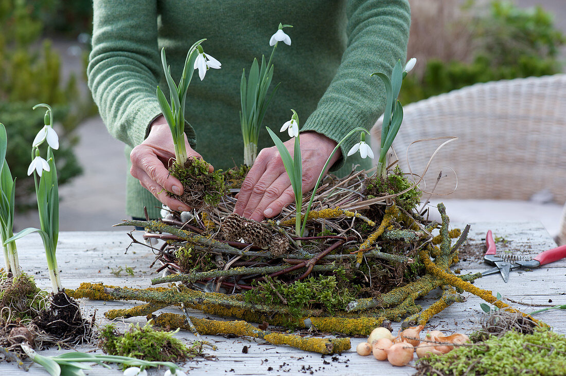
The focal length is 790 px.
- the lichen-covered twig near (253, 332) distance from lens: 0.891 metres
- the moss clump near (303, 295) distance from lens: 0.899 metres
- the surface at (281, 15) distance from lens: 1.240 metres
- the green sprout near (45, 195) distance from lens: 0.868 metres
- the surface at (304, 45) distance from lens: 1.284 metres
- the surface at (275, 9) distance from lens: 1.235 metres
